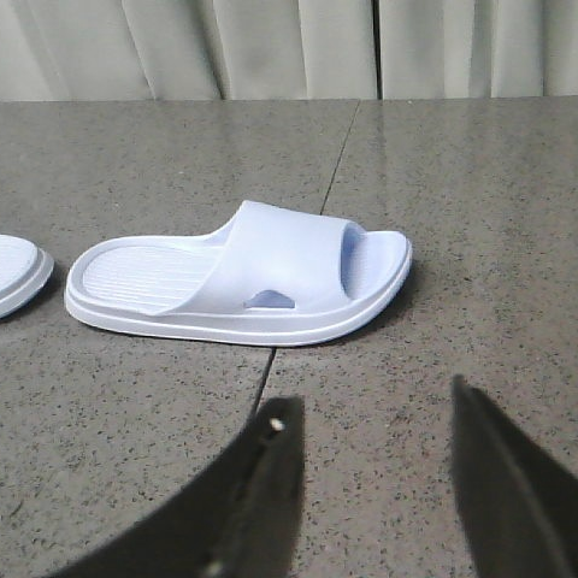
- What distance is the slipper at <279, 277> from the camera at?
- Estimated at 37.4 centimeters.
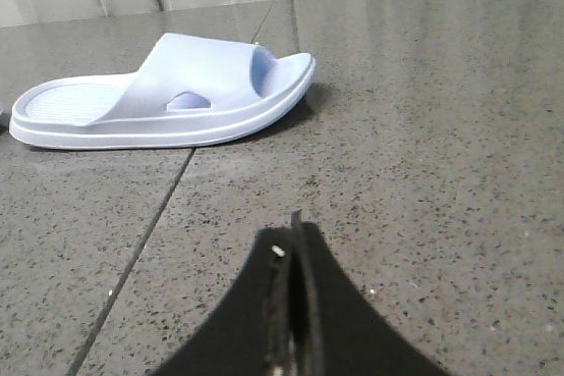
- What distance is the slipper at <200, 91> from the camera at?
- Estimated at 34.7 centimeters.
